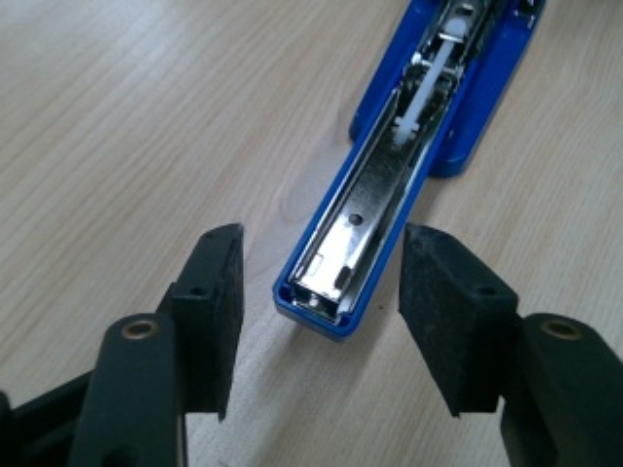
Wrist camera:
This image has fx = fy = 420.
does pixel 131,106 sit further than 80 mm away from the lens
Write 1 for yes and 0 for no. 1
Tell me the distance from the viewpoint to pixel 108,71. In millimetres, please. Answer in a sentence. The z-distance from the camera to pixel 108,71 is 202 mm.
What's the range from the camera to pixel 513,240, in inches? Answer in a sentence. The z-distance from the camera to pixel 513,240 is 6.5 in.
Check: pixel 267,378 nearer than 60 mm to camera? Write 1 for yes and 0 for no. 0
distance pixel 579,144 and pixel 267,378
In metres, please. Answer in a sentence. The distance of pixel 579,144 from pixel 267,378 is about 0.157 m.
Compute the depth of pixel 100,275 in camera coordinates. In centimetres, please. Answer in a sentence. The estimated depth of pixel 100,275 from the camera is 15.6 cm.
